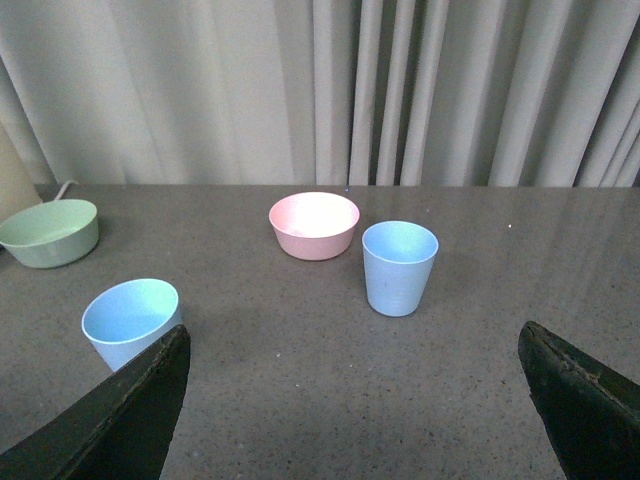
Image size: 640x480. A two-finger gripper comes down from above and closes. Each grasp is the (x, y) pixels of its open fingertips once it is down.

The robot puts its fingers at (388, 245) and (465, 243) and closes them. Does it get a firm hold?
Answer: No

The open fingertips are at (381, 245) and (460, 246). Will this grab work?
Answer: No

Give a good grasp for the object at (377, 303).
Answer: [[355, 258], [440, 267]]

